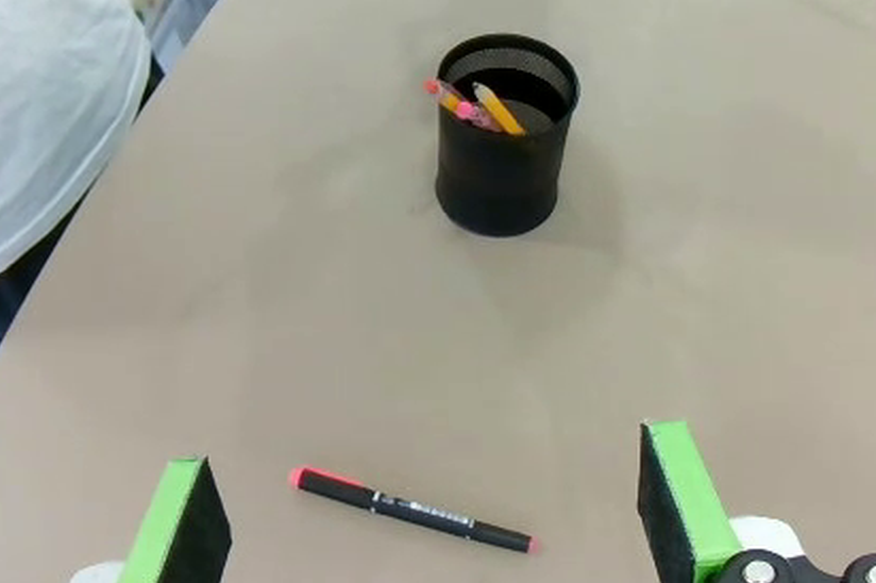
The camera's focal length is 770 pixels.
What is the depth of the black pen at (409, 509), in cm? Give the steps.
Physical size ≈ 13.8 cm
Edge pixels: (293, 474), (537, 549)
Apparent size = sqrt((537 - 293)^2 + (549 - 474)^2) = 255 px
Depth = focal length * physical size / apparent size = 770 * 13.8 / 255 = 41.7 cm
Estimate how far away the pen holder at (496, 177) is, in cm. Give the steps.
Physical size ≈ 12.6 cm
Edge pixels: (505, 235), (509, 35)
Apparent size = sqrt((509 - 505)^2 + (235 - 35)^2) = 200 px
Depth = focal length * physical size / apparent size = 770 * 12.6 / 200 = 48.5 cm
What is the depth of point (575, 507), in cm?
40.1
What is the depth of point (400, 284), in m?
0.48
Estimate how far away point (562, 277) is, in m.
0.48
